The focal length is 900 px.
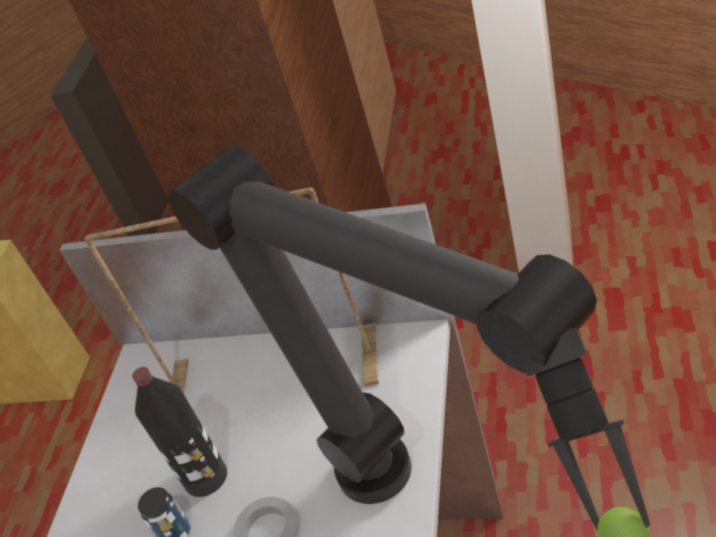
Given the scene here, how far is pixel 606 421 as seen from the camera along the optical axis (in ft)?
3.640

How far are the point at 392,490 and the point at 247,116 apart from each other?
1201 mm

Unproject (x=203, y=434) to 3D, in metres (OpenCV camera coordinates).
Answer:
(-0.279, 0.299, 1.630)

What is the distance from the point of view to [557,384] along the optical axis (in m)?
1.107

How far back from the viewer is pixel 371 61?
3569mm

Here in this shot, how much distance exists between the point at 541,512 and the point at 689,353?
664 mm

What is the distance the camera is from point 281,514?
1615 millimetres

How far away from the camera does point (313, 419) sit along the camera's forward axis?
1.761m

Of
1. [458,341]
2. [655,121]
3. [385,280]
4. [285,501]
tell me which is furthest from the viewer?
[655,121]

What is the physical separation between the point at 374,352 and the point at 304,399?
170 millimetres

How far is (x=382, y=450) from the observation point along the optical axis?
1.534 m

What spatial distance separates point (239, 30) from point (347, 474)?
1184mm

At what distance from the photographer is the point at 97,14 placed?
224.3cm

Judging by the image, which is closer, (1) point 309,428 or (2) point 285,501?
(2) point 285,501

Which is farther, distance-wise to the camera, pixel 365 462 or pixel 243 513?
pixel 243 513

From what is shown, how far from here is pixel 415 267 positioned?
1165 millimetres

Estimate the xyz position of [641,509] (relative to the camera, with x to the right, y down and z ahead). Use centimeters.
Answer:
(33.9, 28.7, 108.0)
